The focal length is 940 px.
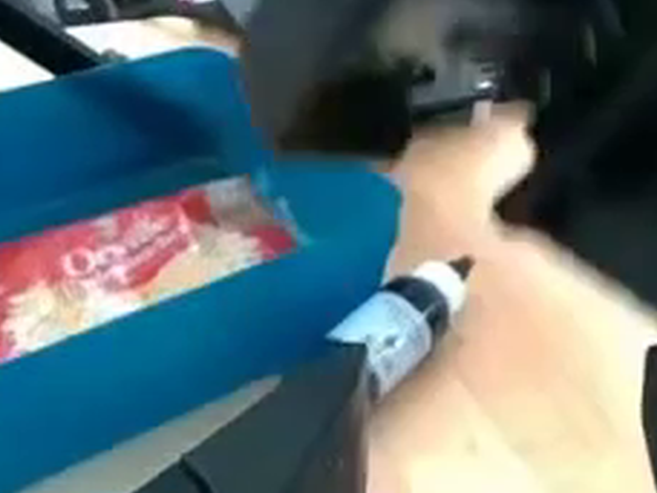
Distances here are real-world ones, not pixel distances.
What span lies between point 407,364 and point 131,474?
11.6cm

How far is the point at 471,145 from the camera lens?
1.856 ft

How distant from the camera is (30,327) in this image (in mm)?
402

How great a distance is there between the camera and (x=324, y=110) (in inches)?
5.13

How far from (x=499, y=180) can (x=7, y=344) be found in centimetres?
27.8

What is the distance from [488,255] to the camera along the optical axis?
0.481 m

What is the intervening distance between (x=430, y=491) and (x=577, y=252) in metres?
0.227

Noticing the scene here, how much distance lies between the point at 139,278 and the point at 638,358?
0.751ft

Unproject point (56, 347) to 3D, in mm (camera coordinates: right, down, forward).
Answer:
(-90, 34, 327)

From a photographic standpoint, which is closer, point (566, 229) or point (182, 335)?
point (566, 229)

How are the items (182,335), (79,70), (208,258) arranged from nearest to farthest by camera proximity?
(182,335)
(208,258)
(79,70)

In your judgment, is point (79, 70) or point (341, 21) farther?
point (79, 70)

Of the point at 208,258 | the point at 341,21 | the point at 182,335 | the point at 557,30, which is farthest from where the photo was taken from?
the point at 208,258

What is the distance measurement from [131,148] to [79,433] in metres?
0.194

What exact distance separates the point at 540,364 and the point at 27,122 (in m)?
0.276

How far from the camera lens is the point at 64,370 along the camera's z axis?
33.6cm

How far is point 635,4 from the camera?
0.136 meters

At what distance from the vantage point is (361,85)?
13.0cm

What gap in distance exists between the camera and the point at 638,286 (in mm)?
151

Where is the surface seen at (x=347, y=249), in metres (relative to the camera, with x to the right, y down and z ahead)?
(0.009, 0.001, 0.386)

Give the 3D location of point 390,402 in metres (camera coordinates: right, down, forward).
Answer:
(0.027, 0.066, 0.400)

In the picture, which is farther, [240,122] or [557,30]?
[240,122]

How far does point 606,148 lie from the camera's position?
143mm
